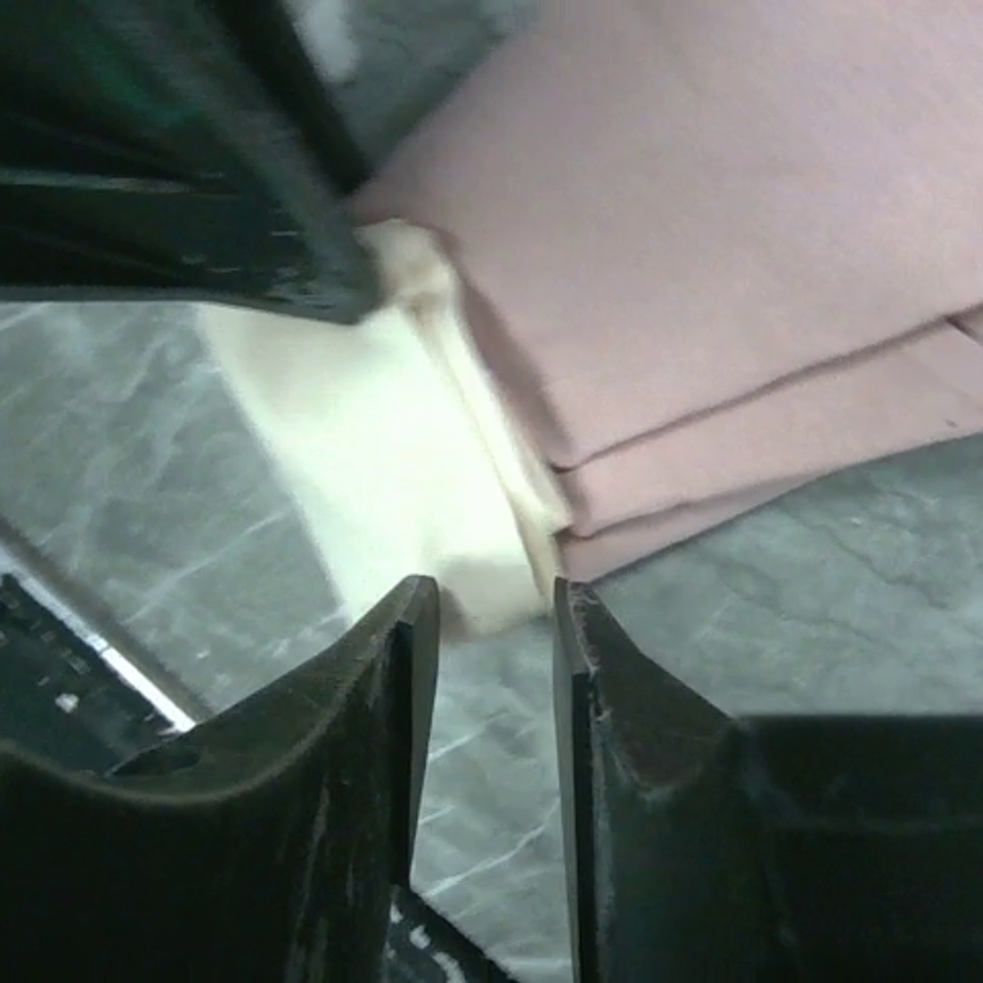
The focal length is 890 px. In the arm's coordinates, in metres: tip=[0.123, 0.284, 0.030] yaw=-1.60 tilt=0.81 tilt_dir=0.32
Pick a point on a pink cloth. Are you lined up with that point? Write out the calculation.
Pink cloth: at (818, 220)
Spot straight below the gripper: (509, 590)
Gap right in the picture ≈ 0.049 m
Gap up in the picture ≈ 0.060 m
Picture right, in the arm's axes = (cos(yaw), sin(yaw)) = (cos(-1.60), sin(-1.60)) = (-0.029, -1.000)
Picture up, in the arm's axes = (-sin(yaw), cos(yaw)) = (1.000, -0.029)
Move = gap right × picture right + gap up × picture up = 0.049 × (-0.029, -1.000) + 0.060 × (1.000, -0.029) = (0.059, -0.051) m
Goal = tip + move = (0.123, 0.284) + (0.059, -0.051) = (0.182, 0.233) m
Length of the move = √(0.059² + (-0.051)²) = 0.078 m
Lined up (within 0.02 m)? 0.078 ≥ 0.02, so no
